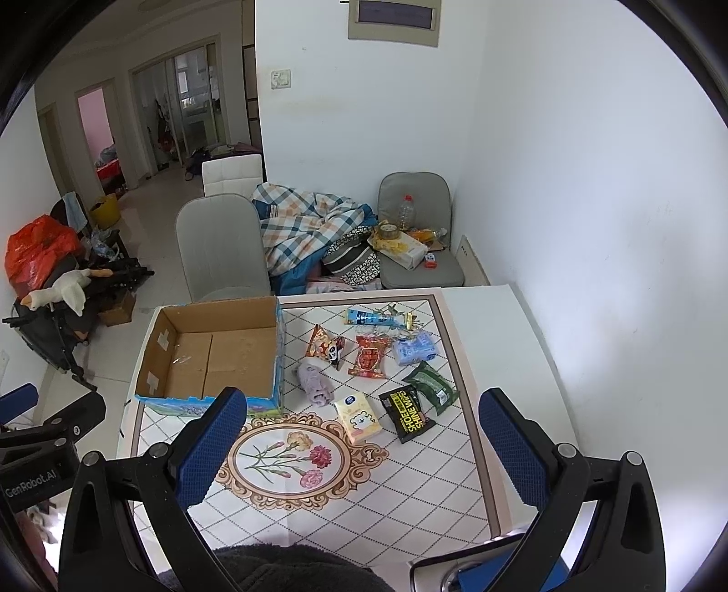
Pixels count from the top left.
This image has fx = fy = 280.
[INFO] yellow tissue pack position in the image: 358,418
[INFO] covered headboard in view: no
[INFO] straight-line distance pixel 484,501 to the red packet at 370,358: 0.420 metres
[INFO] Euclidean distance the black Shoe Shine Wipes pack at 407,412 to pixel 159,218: 3.273 metres
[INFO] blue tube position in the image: 364,317
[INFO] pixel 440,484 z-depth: 0.473 metres
